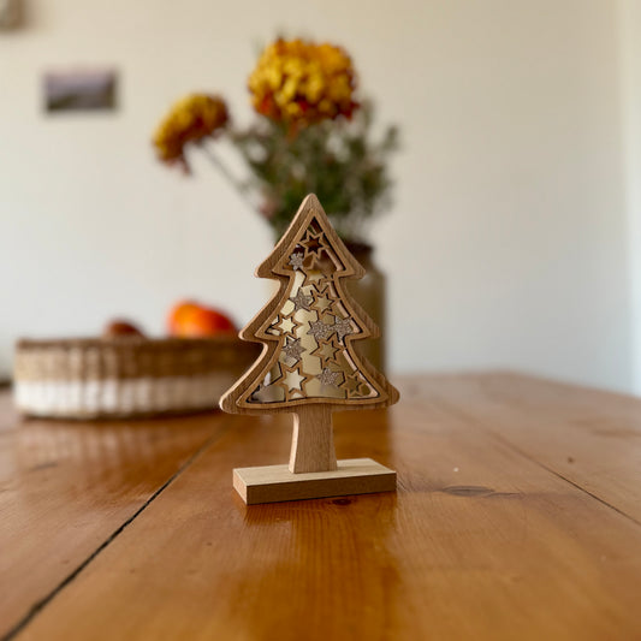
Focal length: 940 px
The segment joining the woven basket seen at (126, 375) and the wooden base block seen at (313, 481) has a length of 356 millimeters.
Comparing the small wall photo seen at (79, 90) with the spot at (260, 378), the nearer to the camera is the spot at (260, 378).
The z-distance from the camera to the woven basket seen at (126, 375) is 909 millimeters.
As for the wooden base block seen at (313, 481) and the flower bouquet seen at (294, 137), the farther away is the flower bouquet.
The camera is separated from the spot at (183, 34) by 1675 millimeters.
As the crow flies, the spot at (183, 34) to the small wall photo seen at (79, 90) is 214 millimeters.
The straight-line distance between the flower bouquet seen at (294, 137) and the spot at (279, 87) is 79 millimeters.
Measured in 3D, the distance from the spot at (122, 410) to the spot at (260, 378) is 340 millimeters.
